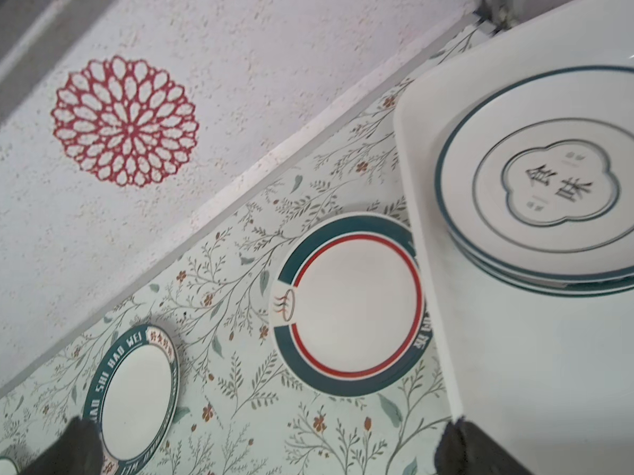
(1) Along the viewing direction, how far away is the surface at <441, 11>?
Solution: ~19.8 inches.
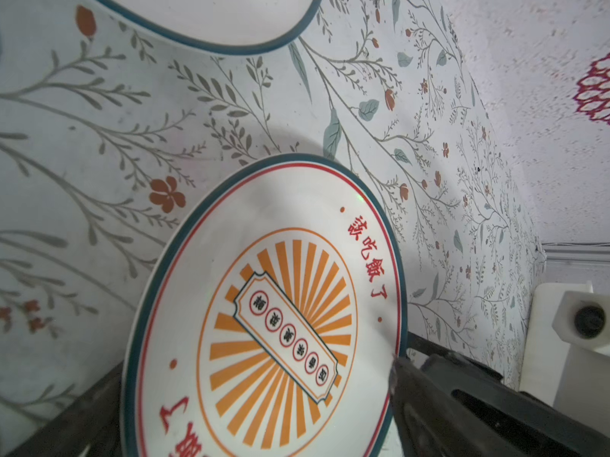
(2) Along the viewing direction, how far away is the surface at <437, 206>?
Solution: ~10.6 inches.
